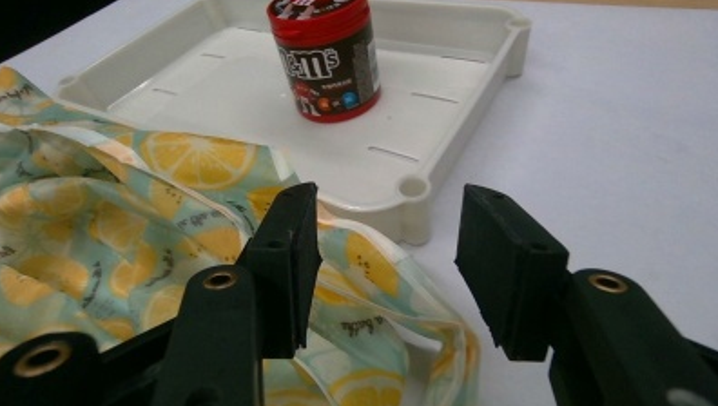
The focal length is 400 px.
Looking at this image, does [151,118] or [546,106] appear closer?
[546,106]

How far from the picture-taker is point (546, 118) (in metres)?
0.250

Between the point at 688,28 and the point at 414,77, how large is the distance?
202mm

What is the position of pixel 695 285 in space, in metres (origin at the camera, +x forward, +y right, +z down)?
(0.169, 0.144, 0.035)

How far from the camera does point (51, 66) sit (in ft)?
1.447

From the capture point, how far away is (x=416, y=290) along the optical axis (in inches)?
5.81

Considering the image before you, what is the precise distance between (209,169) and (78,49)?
1.394 feet

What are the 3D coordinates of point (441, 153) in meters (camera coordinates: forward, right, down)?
(0.193, 0.040, -0.024)

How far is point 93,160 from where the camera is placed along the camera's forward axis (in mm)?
200

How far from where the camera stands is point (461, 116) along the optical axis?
0.680ft

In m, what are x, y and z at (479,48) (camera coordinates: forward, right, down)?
(0.303, 0.093, -0.120)

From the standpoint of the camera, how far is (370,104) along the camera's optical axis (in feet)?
0.916

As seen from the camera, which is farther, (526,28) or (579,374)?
(526,28)

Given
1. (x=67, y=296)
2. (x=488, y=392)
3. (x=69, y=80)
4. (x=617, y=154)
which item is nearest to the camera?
(x=488, y=392)

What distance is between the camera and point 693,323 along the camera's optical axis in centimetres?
16.0

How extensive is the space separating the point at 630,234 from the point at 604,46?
175 millimetres

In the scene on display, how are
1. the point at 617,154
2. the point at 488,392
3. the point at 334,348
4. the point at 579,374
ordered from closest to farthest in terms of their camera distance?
the point at 579,374 → the point at 334,348 → the point at 488,392 → the point at 617,154

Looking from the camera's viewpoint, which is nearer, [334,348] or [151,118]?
[334,348]

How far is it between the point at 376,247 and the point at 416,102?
0.157 meters

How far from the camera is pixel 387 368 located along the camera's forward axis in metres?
0.136

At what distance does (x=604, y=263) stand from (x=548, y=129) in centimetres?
9.6

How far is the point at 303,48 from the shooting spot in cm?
23.7

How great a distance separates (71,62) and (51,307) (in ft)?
1.234
